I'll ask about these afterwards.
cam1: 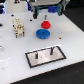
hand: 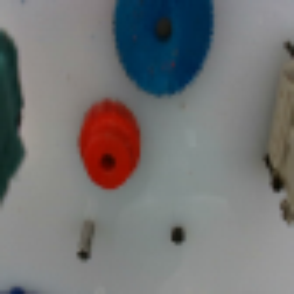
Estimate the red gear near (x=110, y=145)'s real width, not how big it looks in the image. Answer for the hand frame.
I'd say 4.7 centimeters.
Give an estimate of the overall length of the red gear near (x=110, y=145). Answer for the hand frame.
7.7 centimeters.
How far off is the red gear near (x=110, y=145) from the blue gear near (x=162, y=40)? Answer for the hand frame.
It's about 9.4 centimeters.
